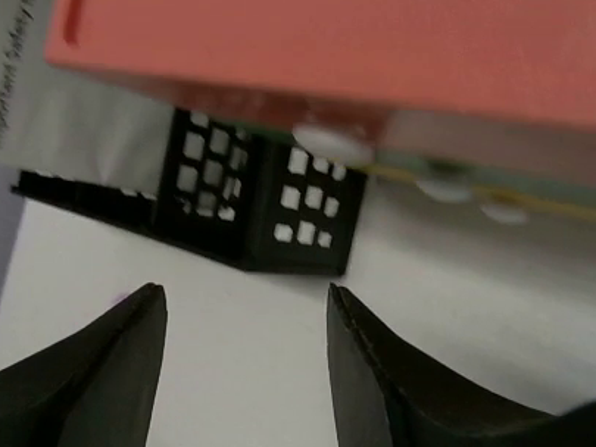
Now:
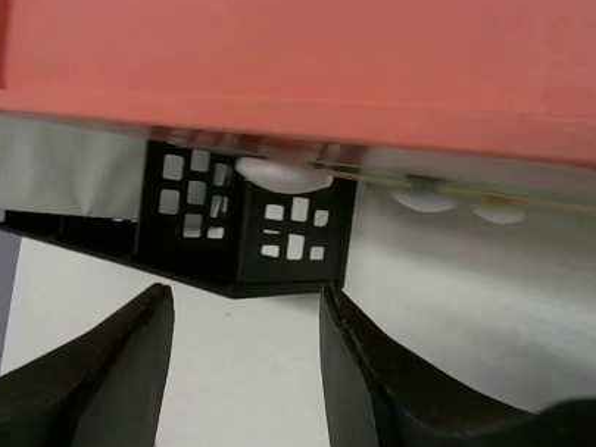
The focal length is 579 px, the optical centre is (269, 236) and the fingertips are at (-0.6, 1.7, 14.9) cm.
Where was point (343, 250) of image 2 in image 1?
[349, 241]
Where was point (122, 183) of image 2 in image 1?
[143, 156]
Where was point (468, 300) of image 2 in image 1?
[466, 295]
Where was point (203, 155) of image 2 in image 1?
[223, 136]
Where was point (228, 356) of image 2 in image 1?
[229, 333]
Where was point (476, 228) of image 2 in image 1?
[478, 227]
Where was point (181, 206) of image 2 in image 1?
[198, 185]
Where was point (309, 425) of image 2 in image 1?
[305, 403]
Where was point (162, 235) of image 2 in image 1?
[178, 210]
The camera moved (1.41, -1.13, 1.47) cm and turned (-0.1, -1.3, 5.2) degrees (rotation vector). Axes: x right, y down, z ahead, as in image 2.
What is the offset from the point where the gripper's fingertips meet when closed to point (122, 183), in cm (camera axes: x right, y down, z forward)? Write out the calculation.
In image 1: (143, 156)
Lens distortion: small
Without the rotation = (143, 156) rotated by (0.1, 1.3, -5.2) degrees = (150, 166)
Shift in x = 150 - 122 = 28 px
Pixels from centre = 150 - 269 = -119 px
Depth = (focal length × move right - pixels from centre × move ahead) / shift = (579 × 1.41 - (-119) × 1.47) / 28 = (816.39 - (-174.93)) / 28 = 991.32 / 28 = 35.4 cm
Right of the camera = (x - centre x) × depth / focal length = (122 - 269) × 35.4 / 579 = -9.0 cm
Down from the camera = (y - centre y) × depth / focal length = (183 - 236) × 35.4 / 579 = -3.2 cm
From the fingertips = (right, down, depth) - fingertips = (-9.0, -3.2, 35.4) - (-0.6, 1.7, 14.9) = (-8.4, -4.9, 20.5) cm
If I closed now, would that point be between the fingertips? no
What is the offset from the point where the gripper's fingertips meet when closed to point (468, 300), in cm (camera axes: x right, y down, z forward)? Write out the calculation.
In image 1: (466, 295)
Lens distortion: small
Without the rotation = (466, 295) rotated by (0.1, 1.3, -5.2) degrees = (485, 276)
Shift in y = 276 - 300 = -24 px
Pixels from centre = 276 - 236 = 40 px
Depth = (focal length × move down - pixels from centre × move ahead) / shift = (579 × (-1.13) - 40 × 1.47) / (-24) = (-654.27 - 58.8) / (-24) = -713.07 / (-24) = 29.7 cm
Right of the camera = (x - centre x) × depth / focal length = (468 - 269) × 29.7 / 579 = 10.2 cm
Down from the camera = (y - centre y) × depth / focal length = (300 - 236) × 29.7 / 579 = 3.3 cm
From the fingertips = (right, down, depth) - fingertips = (10.2, 3.3, 29.7) - (-0.6, 1.7, 14.9) = (10.8, 1.6, 14.8) cm
If I closed now, would that point be between the fingertips? no
